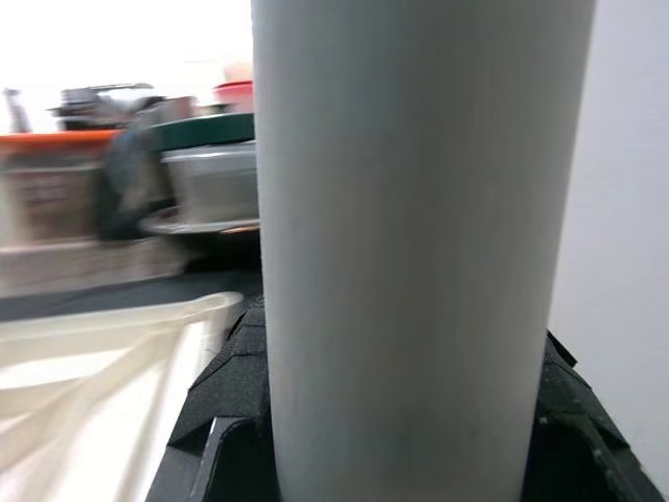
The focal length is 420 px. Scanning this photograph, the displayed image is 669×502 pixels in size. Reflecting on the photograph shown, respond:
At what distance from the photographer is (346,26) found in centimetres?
4.6

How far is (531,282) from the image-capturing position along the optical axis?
0.182 ft

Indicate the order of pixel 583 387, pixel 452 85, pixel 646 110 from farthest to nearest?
pixel 646 110
pixel 583 387
pixel 452 85

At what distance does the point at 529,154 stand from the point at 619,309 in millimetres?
235

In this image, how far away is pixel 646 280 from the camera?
219 millimetres

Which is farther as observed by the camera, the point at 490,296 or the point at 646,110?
the point at 646,110

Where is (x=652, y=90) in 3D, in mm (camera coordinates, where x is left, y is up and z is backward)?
(-160, 79, -209)

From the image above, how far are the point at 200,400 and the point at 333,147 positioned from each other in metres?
0.043

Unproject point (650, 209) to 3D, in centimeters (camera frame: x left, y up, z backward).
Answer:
(-16.3, 2.0, -21.4)

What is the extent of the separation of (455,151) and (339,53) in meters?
0.017

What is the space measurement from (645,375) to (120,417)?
15.80 inches

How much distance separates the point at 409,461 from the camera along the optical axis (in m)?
0.055

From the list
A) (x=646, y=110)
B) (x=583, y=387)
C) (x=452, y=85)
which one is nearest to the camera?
(x=452, y=85)

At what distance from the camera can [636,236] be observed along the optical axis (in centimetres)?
22.2

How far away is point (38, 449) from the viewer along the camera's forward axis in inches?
13.71

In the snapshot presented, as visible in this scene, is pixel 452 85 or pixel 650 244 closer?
pixel 452 85

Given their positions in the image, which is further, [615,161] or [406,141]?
[615,161]

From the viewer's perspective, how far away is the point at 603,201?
23.9 centimetres

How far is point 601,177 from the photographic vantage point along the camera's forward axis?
239 mm

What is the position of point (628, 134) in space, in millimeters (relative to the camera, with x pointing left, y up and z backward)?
(-157, 61, -222)

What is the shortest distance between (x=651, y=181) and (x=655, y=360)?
92 mm

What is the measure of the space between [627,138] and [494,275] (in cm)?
22.6

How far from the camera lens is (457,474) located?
0.056 meters
